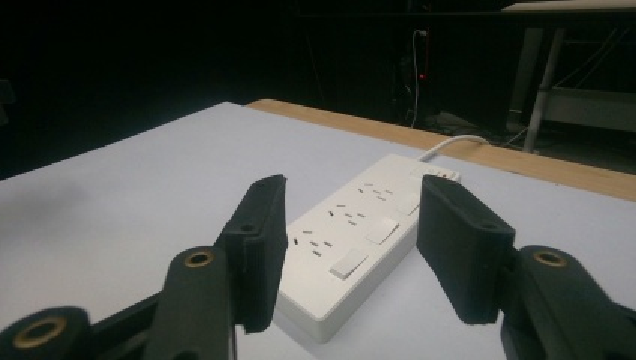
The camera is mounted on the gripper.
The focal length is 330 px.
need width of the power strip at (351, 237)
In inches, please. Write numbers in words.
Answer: three inches
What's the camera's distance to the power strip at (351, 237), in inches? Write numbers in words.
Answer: ten inches
